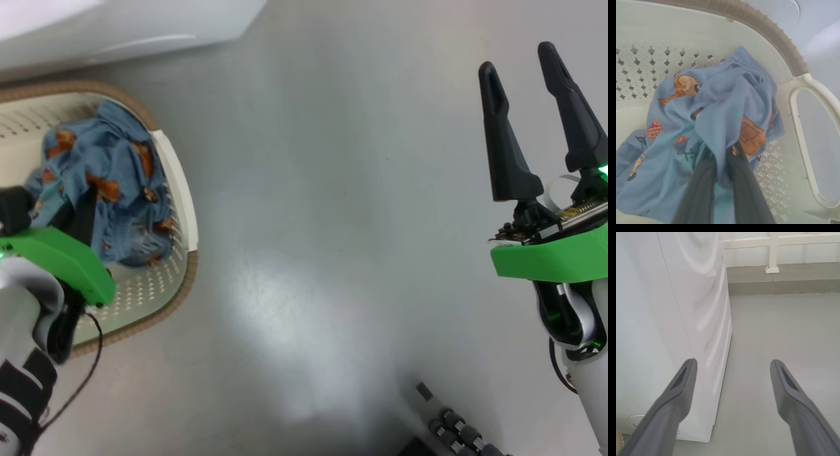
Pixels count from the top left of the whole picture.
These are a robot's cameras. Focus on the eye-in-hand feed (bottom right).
Camera-to-white washing machine at pixel (637, 293) range?
A) 186 mm
B) 361 mm
C) 701 mm
-> A
Measure how much further back the white railing at pixel (827, 236) is relative to the spot at (686, 306).
A) 652 mm
B) 350 mm
-> A
I'd like the distance from the camera to the spot at (796, 258).
A) 2389 mm
B) 1101 mm
C) 507 mm
D) 5186 mm
-> B
What's the distance from my viewpoint to the spot at (728, 348)?
A) 663 mm
B) 350 mm
-> A
Distance of the spot at (823, 332) from the lens?
A) 497 mm
B) 1028 mm
C) 715 mm
D) 346 mm
-> C
Tell me the distance between the camera and the spot at (808, 311).
A) 429 mm
B) 842 mm
C) 218 mm
D) 1652 mm
-> B
How far does the spot at (691, 278) lie from the point of view of this shot?
A) 516 mm
B) 893 mm
C) 298 mm
D) 1546 mm
-> C
How far away does the spot at (772, 314) sit from the point where this was shot?
A) 856 mm
B) 1692 mm
C) 3345 mm
D) 433 mm
-> A
